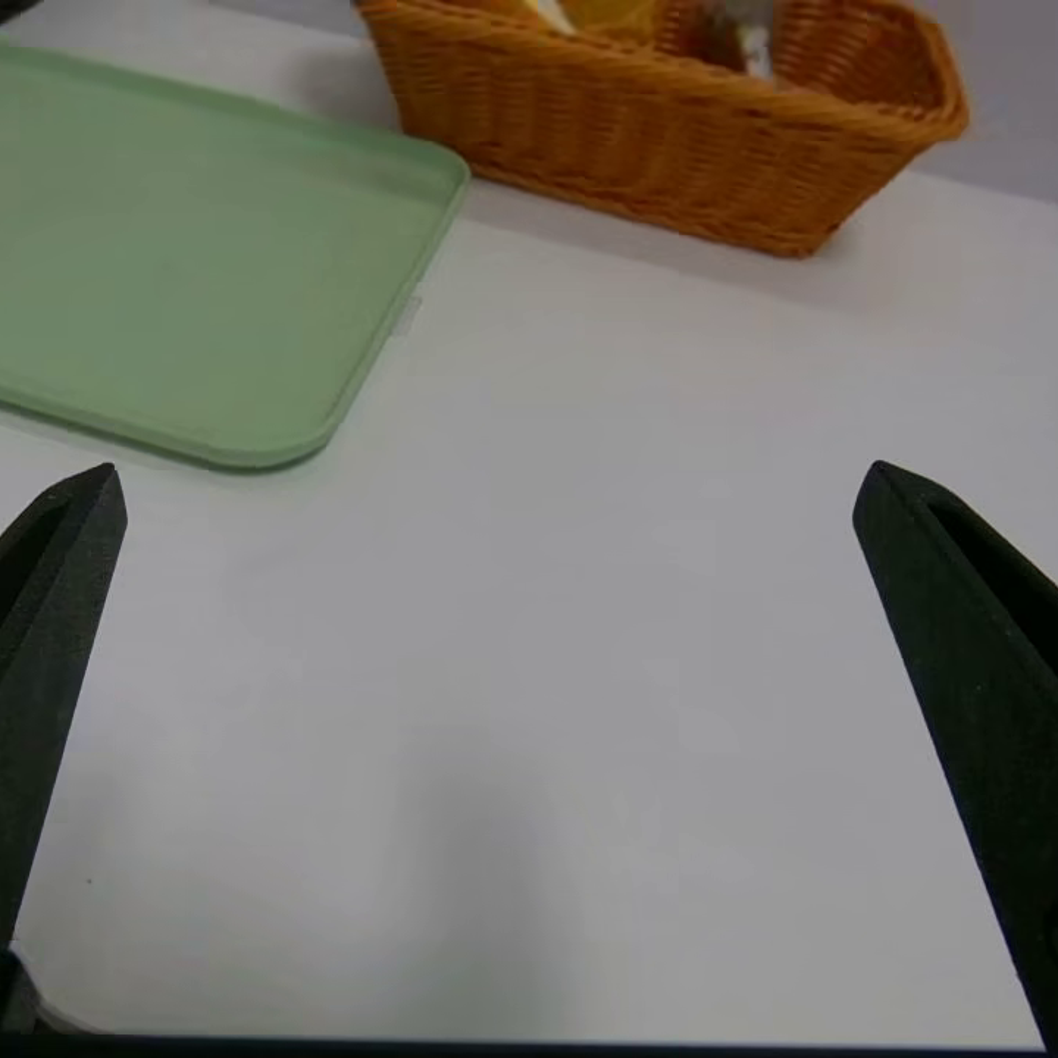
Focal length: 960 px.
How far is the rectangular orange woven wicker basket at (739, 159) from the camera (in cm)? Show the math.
Actual size ≈ 26.0 cm
Edge pixels: (404, 128), (964, 128)
Size in the image = 964 - 404 = 560 px
Depth = focal length × actual size / size in the image = 960 × 26.0 / 560 = 44.6 cm
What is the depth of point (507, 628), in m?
0.296
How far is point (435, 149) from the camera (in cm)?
49.4
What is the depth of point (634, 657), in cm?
29.5
